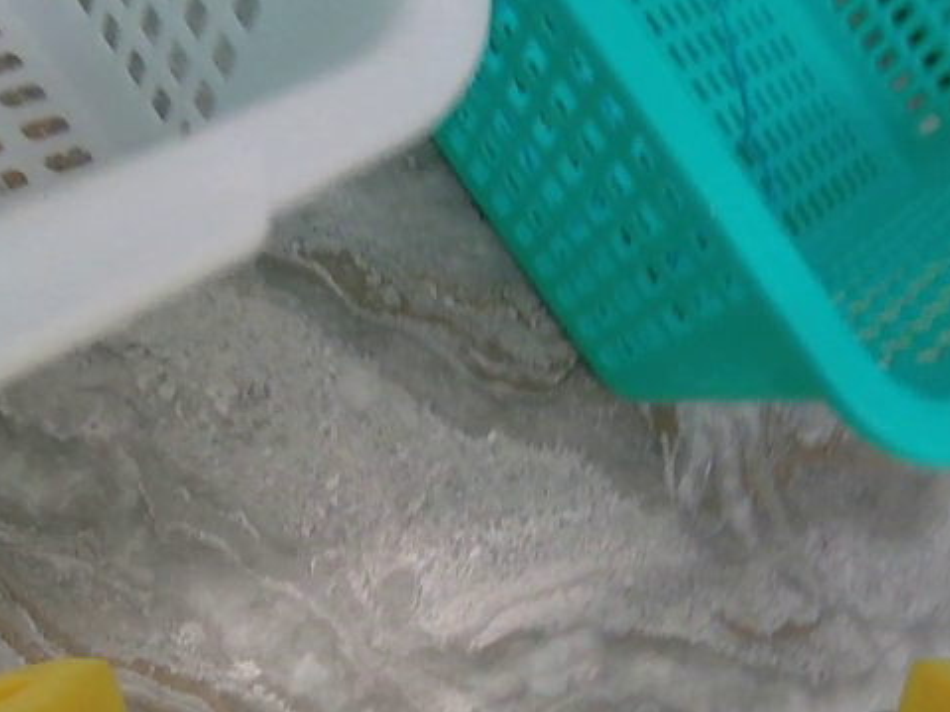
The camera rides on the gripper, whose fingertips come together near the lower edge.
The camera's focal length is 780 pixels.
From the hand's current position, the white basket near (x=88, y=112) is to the left.
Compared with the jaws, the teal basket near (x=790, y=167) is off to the right.
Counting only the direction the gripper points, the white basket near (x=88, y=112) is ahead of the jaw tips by 0.134 meters.
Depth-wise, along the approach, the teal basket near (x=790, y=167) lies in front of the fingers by 0.244 meters.
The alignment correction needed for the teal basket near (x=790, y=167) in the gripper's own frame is 0.109 meters right and 0.028 meters up.
